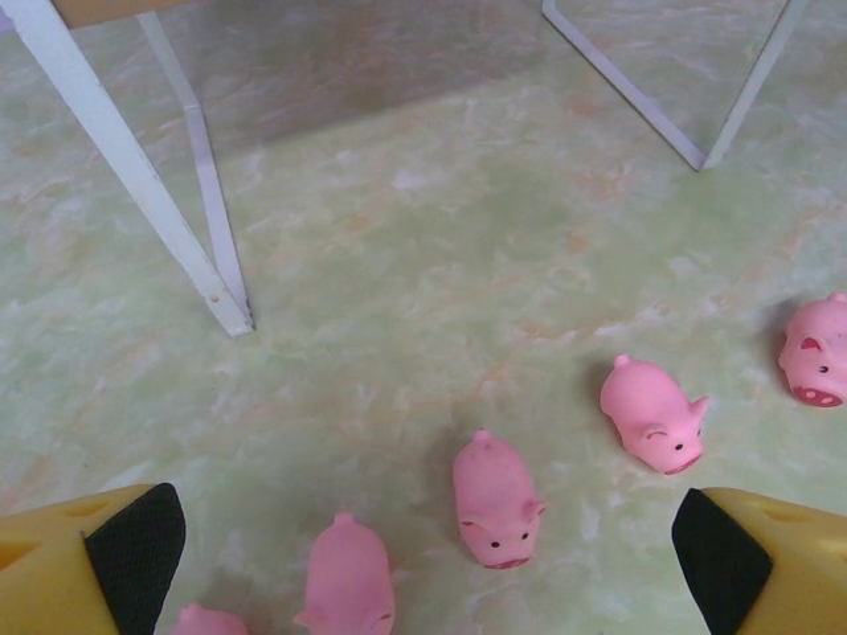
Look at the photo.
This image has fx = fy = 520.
Sweeping the corner pig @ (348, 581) farther from the toy: fingers go on which side of the corner pig, right or left, in the camera view?
Answer:
right
Always grabbing the rightmost remaining item in view, which of the toy or the corner pig gets picked second?
Answer:
the corner pig
